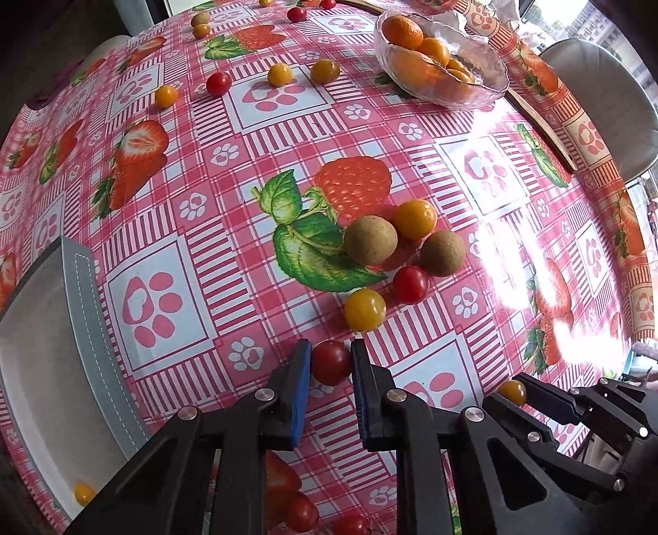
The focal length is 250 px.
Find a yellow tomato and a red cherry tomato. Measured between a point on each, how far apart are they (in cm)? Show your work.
Yellow tomato: at (364, 307), depth ≈ 11.7 cm
Red cherry tomato: at (410, 281), depth ≈ 12.3 cm
Gap across the image ≈ 2.7 cm
Depth gap = 12.3 − 11.7 = 0.6 cm
Total distance = √(gap across the image² + depth gap²) = √(2.7² + 0.6²) = 2.8 cm
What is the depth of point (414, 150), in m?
0.15
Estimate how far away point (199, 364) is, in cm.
12.2
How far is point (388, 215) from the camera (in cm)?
14.4
